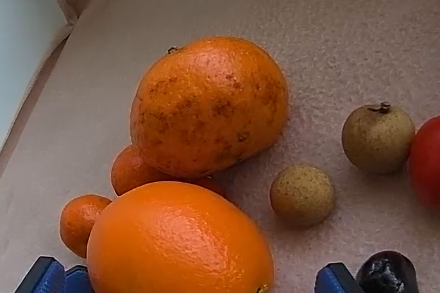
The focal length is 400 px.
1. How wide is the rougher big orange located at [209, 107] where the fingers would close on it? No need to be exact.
7cm
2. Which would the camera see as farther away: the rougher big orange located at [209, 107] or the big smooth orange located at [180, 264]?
The rougher big orange
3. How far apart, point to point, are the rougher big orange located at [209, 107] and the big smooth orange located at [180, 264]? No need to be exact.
6cm
